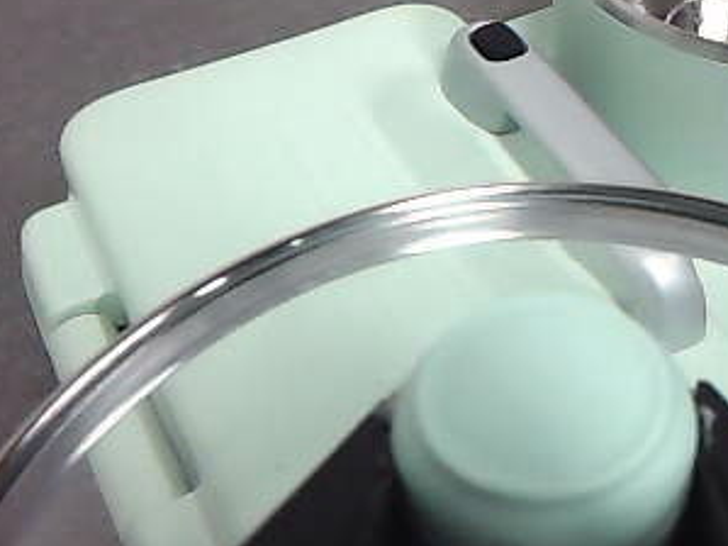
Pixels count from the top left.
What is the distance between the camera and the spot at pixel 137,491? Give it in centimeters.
28.0 cm

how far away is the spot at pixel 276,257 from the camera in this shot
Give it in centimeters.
18.8 cm

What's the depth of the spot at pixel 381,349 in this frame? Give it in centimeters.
24.4 cm

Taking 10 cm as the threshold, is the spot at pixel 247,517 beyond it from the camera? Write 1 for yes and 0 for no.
1

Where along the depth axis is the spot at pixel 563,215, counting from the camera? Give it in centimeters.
19.1 cm

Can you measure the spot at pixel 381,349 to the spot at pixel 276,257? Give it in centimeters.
6.2 cm

